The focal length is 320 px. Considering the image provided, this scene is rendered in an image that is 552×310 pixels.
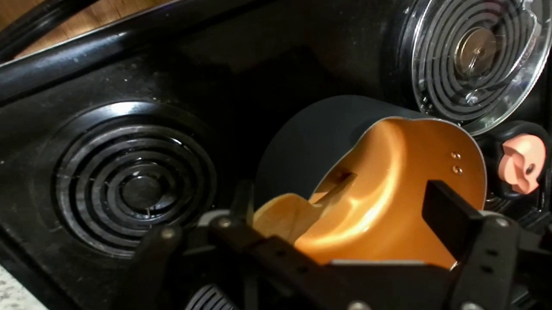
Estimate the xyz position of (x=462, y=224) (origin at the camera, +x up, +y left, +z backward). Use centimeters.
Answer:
(-2.8, -7.4, -12.7)

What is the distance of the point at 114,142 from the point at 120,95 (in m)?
0.044

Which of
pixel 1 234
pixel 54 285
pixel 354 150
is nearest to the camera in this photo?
pixel 1 234

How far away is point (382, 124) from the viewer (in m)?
0.416

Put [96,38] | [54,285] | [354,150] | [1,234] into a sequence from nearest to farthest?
[96,38]
[1,234]
[54,285]
[354,150]

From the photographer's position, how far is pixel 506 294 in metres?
0.073

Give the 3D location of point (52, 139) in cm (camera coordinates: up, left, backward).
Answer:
(1.4, 19.8, -27.7)

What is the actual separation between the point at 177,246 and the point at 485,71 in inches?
19.24

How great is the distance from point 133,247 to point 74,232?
0.058 meters

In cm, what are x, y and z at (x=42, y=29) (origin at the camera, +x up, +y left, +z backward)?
(12.0, 22.3, -29.9)

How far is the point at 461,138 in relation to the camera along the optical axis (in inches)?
12.18

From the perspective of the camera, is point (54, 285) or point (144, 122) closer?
point (144, 122)

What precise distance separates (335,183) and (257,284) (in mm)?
340

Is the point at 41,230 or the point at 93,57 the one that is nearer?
the point at 93,57

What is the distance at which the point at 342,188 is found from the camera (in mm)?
430

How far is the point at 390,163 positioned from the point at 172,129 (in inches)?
11.65

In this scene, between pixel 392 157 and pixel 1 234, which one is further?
pixel 392 157

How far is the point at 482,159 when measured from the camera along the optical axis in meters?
0.314

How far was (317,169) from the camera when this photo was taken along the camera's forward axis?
25.5 centimetres

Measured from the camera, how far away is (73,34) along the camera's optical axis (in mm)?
312

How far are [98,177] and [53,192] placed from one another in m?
0.039

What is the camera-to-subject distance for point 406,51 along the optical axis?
39.1 cm

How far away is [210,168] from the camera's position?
0.339m
